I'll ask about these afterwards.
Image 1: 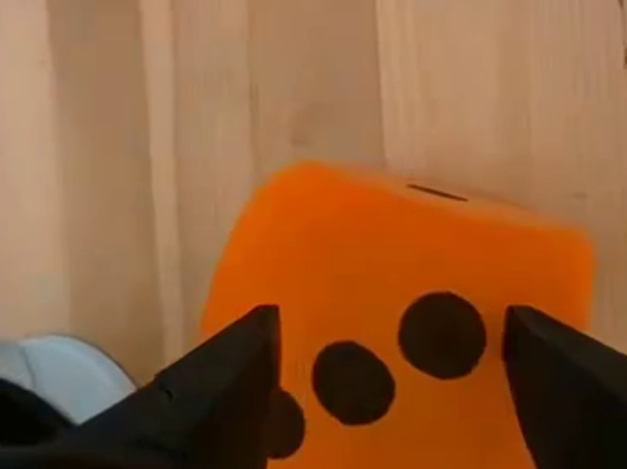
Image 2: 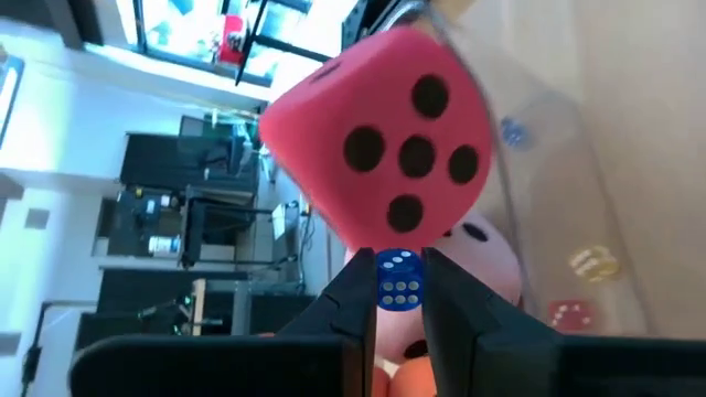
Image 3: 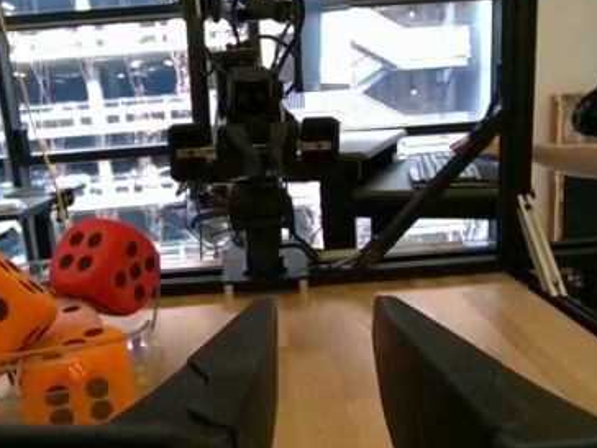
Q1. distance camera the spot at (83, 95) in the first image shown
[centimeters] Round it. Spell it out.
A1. twenty-eight centimetres

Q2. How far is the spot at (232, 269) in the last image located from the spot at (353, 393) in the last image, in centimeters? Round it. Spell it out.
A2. thirty-four centimetres

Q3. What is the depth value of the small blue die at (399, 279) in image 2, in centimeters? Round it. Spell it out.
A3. ten centimetres

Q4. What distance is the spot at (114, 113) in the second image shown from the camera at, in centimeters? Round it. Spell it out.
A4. three hundred eighty-eight centimetres

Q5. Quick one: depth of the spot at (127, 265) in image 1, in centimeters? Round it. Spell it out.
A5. twenty-eight centimetres

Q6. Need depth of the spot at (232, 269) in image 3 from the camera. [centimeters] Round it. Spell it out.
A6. seventy-eight centimetres

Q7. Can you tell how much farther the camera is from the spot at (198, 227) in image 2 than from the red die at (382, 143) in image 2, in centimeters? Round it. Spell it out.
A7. three hundred four centimetres

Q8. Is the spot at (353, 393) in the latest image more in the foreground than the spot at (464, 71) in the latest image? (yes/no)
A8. yes

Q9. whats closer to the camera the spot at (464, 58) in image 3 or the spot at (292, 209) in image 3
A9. the spot at (292, 209) in image 3

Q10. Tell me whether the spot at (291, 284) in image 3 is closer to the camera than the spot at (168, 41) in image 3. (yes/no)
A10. yes

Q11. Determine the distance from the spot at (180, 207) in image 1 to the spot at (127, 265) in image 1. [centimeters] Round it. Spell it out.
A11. four centimetres

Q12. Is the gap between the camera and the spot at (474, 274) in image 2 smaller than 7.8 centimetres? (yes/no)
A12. no

